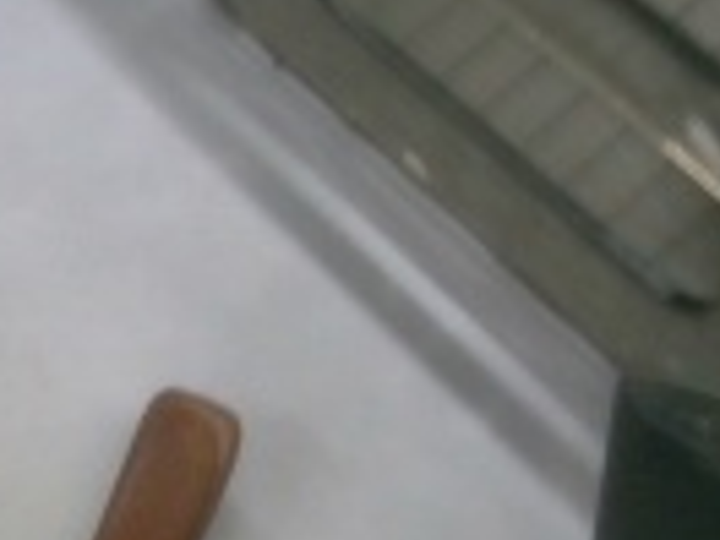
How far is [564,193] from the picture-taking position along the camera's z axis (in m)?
0.185

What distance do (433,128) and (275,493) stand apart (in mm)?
66

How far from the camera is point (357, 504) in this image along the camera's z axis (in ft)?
0.650

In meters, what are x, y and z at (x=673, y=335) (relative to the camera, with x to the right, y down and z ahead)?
(0.046, 0.010, 0.187)

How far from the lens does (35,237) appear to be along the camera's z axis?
0.706 feet

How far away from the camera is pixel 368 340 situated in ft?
0.691

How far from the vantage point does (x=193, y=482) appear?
0.572 feet

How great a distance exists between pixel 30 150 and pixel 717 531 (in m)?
0.167

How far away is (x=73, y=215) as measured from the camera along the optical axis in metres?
0.217

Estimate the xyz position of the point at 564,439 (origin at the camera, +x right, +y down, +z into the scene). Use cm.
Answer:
(3.3, 2.9, 20.5)

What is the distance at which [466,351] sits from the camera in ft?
0.693

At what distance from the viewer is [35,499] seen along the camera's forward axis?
0.194 m

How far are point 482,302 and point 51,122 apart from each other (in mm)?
88

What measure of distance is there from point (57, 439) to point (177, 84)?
74mm

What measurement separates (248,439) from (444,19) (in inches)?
3.24

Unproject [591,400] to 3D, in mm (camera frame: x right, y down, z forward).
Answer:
(38, 23, 209)

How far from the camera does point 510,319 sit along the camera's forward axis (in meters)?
0.214
